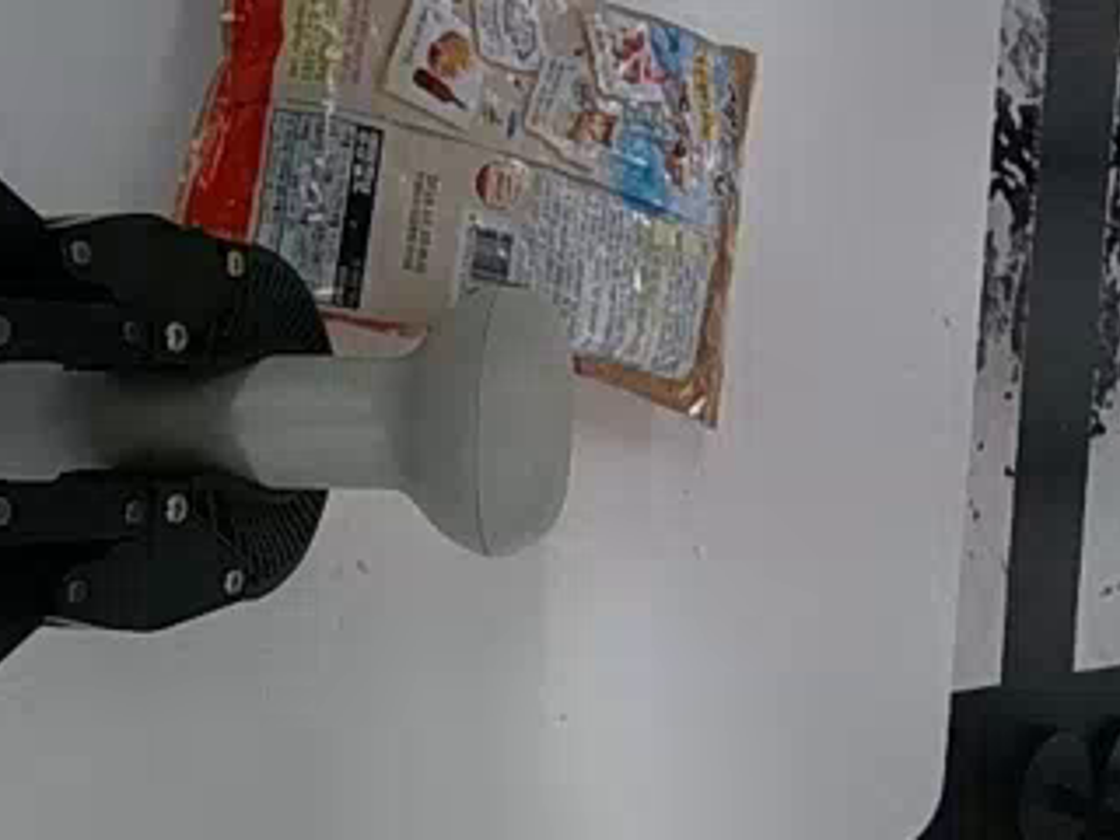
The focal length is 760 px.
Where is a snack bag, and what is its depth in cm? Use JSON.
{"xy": [453, 148], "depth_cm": 25.6}
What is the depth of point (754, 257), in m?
0.388
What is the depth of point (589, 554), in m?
0.343
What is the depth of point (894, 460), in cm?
44.5
